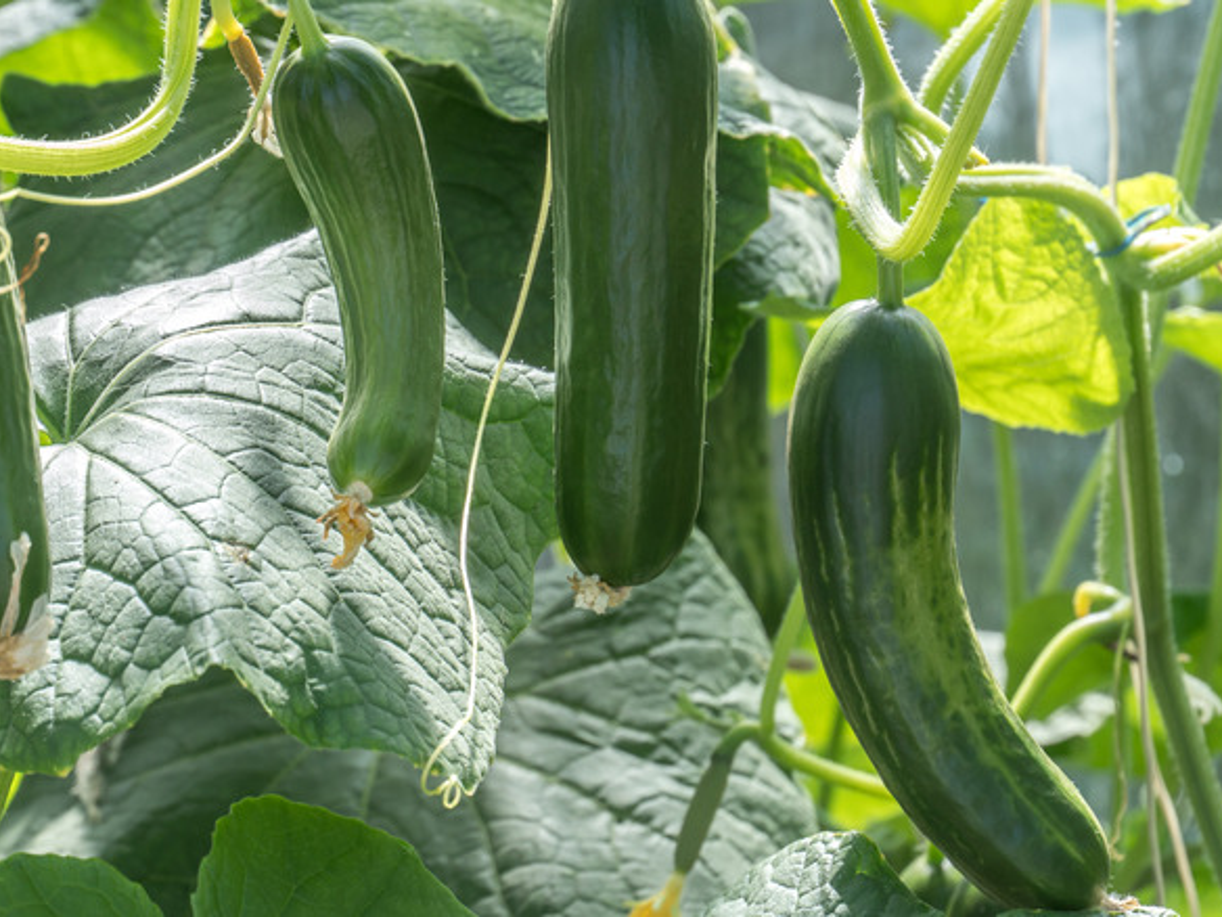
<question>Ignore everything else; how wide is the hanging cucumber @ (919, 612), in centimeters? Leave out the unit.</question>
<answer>3</answer>
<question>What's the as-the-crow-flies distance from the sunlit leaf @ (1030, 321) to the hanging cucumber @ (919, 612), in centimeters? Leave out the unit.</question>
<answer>20</answer>
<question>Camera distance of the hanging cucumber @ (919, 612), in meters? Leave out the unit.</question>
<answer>0.58</answer>
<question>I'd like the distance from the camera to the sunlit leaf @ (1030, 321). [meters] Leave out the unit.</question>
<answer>0.75</answer>
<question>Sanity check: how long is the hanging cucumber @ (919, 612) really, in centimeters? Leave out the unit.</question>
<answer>14</answer>
